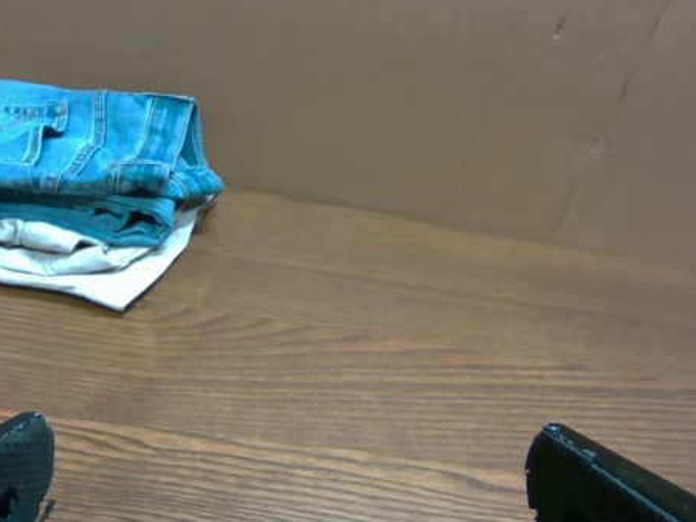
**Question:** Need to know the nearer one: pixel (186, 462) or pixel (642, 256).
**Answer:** Pixel (186, 462).

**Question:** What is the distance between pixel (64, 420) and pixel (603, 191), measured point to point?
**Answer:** 63.1cm.

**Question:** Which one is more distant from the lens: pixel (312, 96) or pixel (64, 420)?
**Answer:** Pixel (312, 96).

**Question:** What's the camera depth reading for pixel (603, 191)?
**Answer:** 64.9cm.

